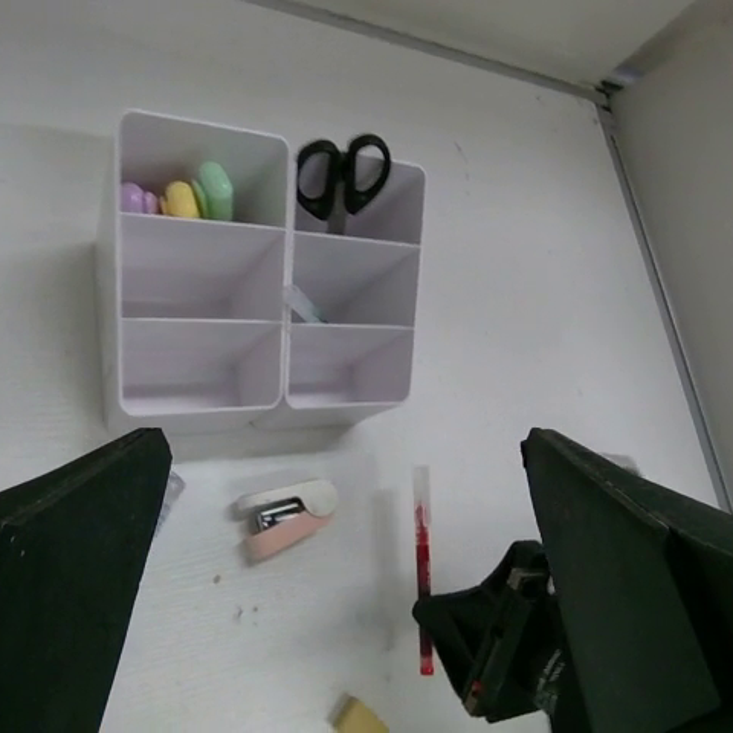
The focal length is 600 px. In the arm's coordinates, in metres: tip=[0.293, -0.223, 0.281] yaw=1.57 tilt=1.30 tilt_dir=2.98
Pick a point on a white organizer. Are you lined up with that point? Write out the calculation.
White organizer: pixel (206, 355)
Spot straight below the gripper: (149, 539)
Gap right in the image ≈ 0.014 m
Gap up in the image ≈ 0.112 m
Image right, in the arm's axes = (cos(yaw), sin(yaw)) = (cos(1.57), sin(1.57)) = (0.001, 1.000)
Image up, in the arm's axes = (-sin(yaw), cos(yaw)) = (-1.000, 0.001)
Move = gap right × image right + gap up × image up = 0.014 × (0.001, 1.000) + 0.112 × (-1.000, 0.001) = (-0.112, 0.014) m
Goal = tip + move = (0.293, -0.223) + (-0.112, 0.014) = (0.181, -0.209) m
Length of the move = √((-0.112)² + 0.014²) = 0.113 m
Lined up (within 0.02 m)? 0.113 ≥ 0.02, so no
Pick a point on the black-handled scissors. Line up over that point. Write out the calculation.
Black-handled scissors: pixel (342, 199)
Spot straight below the gripper: (149, 539)
Gap right in the image ≈ 0.077 m
Gap up in the image ≈ 0.209 m
Image right, in the arm's axes = (cos(yaw), sin(yaw)) = (cos(1.57), sin(1.57)) = (0.001, 1.000)
Image up, in the arm's axes = (-sin(yaw), cos(yaw)) = (-1.000, 0.001)
Move = gap right × image right + gap up × image up = 0.077 × (0.001, 1.000) + 0.209 × (-1.000, 0.001) = (-0.209, 0.077) m
Goal = tip + move = (0.293, -0.223) + (-0.209, 0.077) = (0.084, -0.146) m
Length of the move = √((-0.209)² + 0.077²) = 0.223 m
Lined up before moving (within 0.02 m)? 0.223 ≥ 0.02, so no
